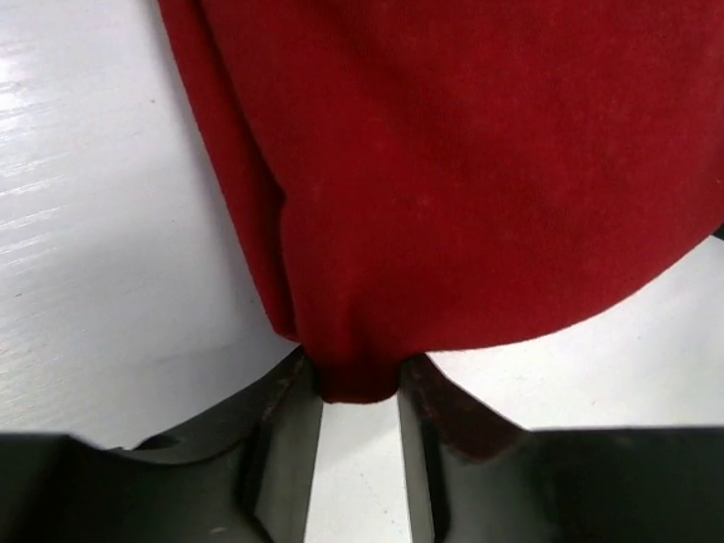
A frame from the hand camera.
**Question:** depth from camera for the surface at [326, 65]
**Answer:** Its depth is about 116 mm.

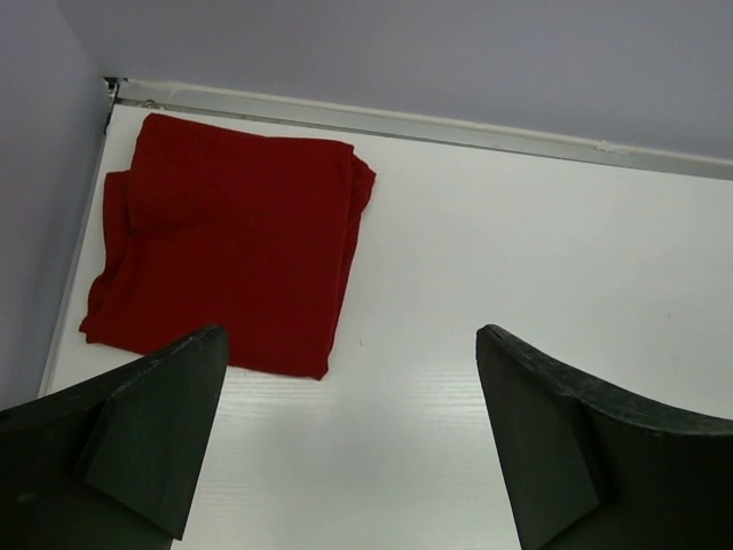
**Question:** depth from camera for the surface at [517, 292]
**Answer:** Its depth is about 497 mm.

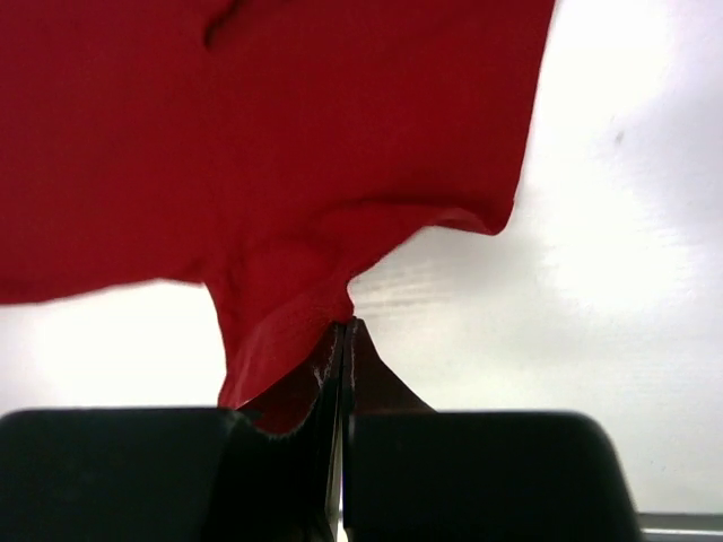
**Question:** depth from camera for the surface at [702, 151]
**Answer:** Its depth is about 220 mm.

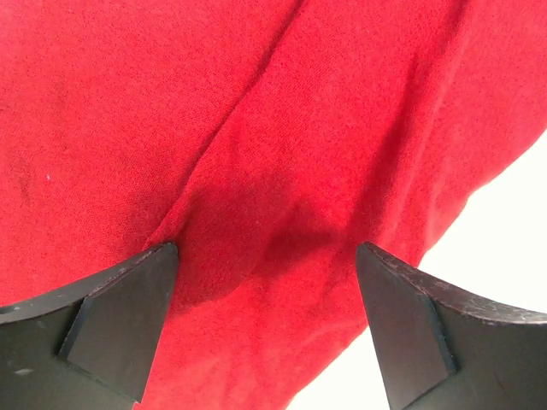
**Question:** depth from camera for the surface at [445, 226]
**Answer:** Its depth is about 159 mm.

